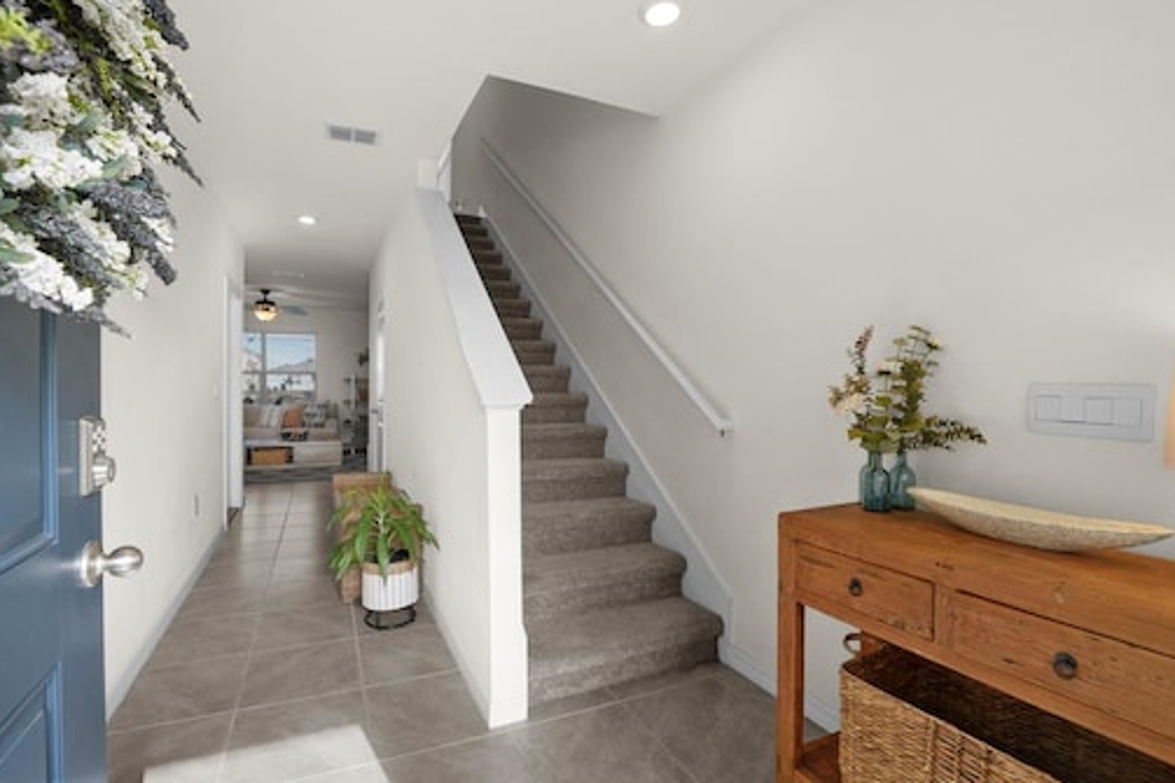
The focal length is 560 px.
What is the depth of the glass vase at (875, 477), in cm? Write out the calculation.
Opposite edges: (875, 450), (875, 512)
Actual size ~ 17.3 cm
Size in pixels = 512 - 450 = 62 px
Distance = focal length * actual size / size in pixels = 560 * 17.3 / 62 = 156.3 cm
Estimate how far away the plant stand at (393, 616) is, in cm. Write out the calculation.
Opposite edges: (362, 620), (417, 615)
Actual size ~ 27.3 cm
Size in pixels = sqrt((417 - 362)**2 + (620 - 615)**2) = 55 px
Distance = focal length * actual size / size in pixels = 560 * 27.3 / 55 = 278.0 cm
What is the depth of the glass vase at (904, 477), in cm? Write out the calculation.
Opposite edges: (904, 451), (902, 510)
Actual size ~ 16.6 cm
Size in pixels = sqrt((904 - 902)**2 + (510 - 451)**2) = 59 px
Distance = focal length * actual size / size in pixels = 560 * 16.6 / 59 = 157.6 cm
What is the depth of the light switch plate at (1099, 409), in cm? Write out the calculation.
Opposite edges: (1026, 412), (1155, 412)
Actual size ~ 29.5 cm
Size in pixels = 1155 - 1026 = 129 px
Distance = focal length * actual size / size in pixels = 560 * 29.5 / 129 = 128.1 cm
